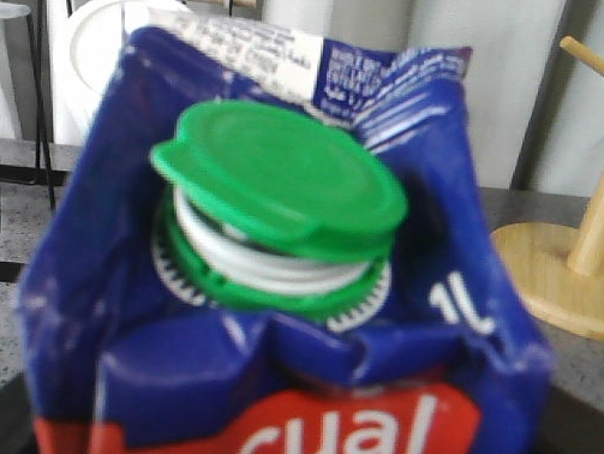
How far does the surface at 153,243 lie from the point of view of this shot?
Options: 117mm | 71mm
71mm
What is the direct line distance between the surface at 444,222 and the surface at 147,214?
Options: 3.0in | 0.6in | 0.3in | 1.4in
1.4in
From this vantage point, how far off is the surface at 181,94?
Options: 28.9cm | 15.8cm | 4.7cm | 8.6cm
8.6cm
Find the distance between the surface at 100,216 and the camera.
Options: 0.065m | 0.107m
0.065m
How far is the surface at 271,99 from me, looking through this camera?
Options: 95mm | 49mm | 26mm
95mm
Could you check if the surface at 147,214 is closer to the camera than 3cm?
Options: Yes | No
No
